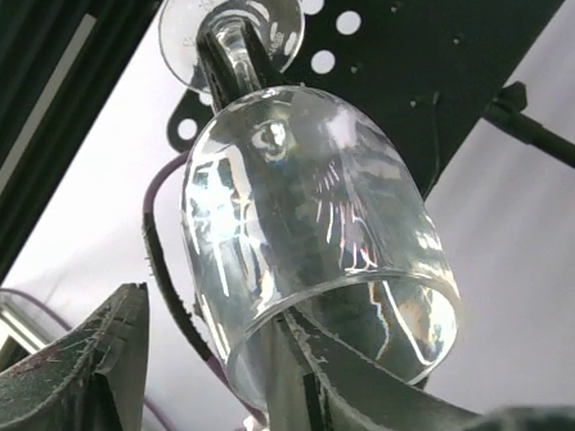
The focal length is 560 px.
(1) Quick one: the spot at (372,5) or the spot at (143,254), which is farther out from the camera?
A: the spot at (143,254) B: the spot at (372,5)
Solution: A
(2) does the spot at (175,345) sit further than 17 inches away from the lens
A: Yes B: No
Solution: A
(3) how far past the spot at (26,421) is the spot at (46,355), depth-wise
A: 0.4 inches B: 0.8 inches C: 0.6 inches D: 1.2 inches
Solution: D
(4) The spot at (372,5) is how far from the spot at (143,254)?
A: 19.8 inches B: 6.2 inches C: 3.5 inches D: 11.1 inches
Solution: A
(5) Say how far the spot at (175,345) is from the spot at (43,103).
A: 71.6 inches B: 44.2 inches C: 27.3 inches D: 115.8 inches
Solution: A
